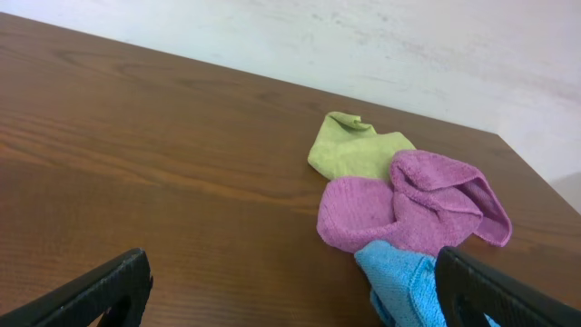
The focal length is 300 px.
On a centred gripper, which side is a bumper pad against the purple cloth located at (440, 205) least needed, right or left?
=> Left
Which way should the camera pan to bring the blue cloth located at (398, 269) to the middle of the frame: left or right?
=> Right
